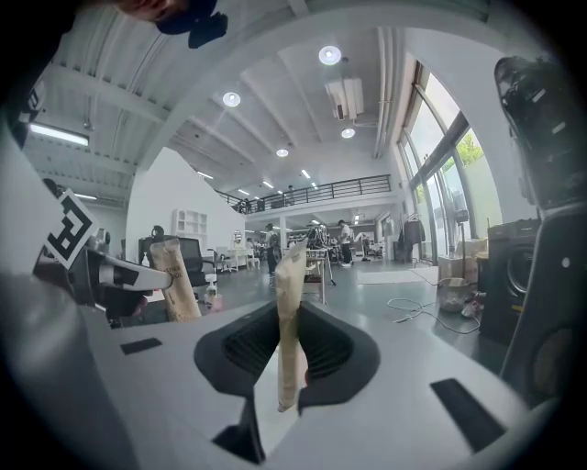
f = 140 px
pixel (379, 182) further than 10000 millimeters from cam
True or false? false
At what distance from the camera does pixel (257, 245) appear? about 601.3 centimeters
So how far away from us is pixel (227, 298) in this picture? about 202.0 centimeters
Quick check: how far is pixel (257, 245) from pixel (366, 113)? about 671.9 centimeters
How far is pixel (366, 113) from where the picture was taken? about 358.1 centimeters
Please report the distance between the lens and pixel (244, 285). about 285.1 centimeters
